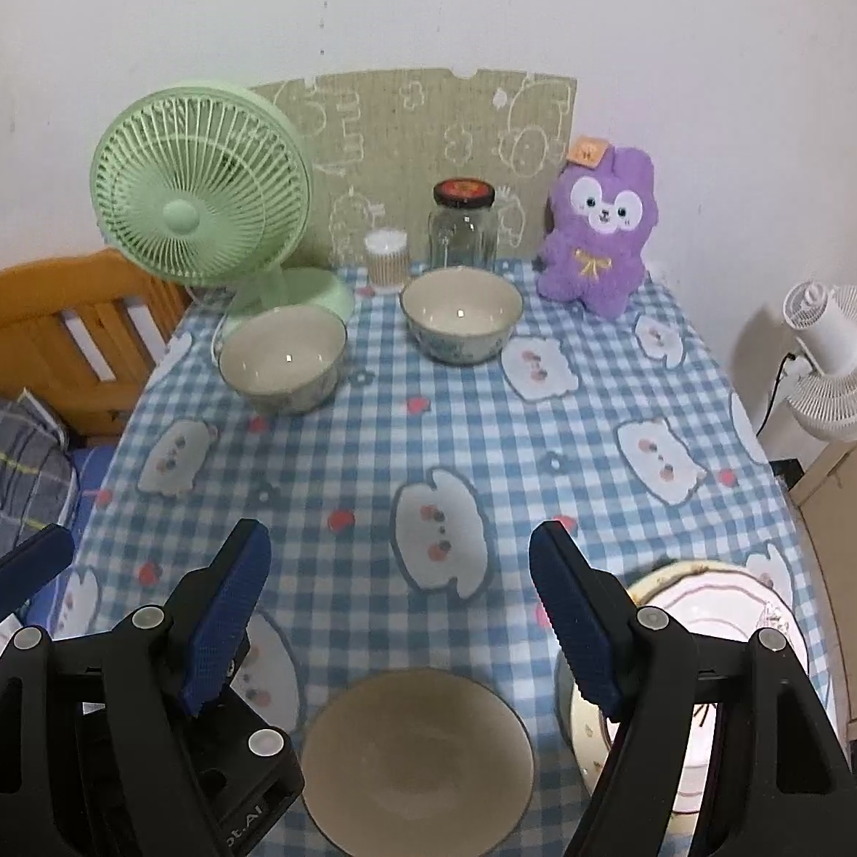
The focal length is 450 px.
Starting at the green fan seen at <198, 173> and applying the offset to the purple plush seen at <606, 205> twice, on which side of the purple plush seen at <606, 205> do you land, left or right?
=> Right
Moving a pointer rightward across the image, is the green fan seen at <198, 173> reached after the purple plush seen at <606, 205>?
=> No
Which side edge, left or right, would the shallow beige dish seen at <283, 360> leave the frame through if it took the shortest horizontal path out?
=> Left
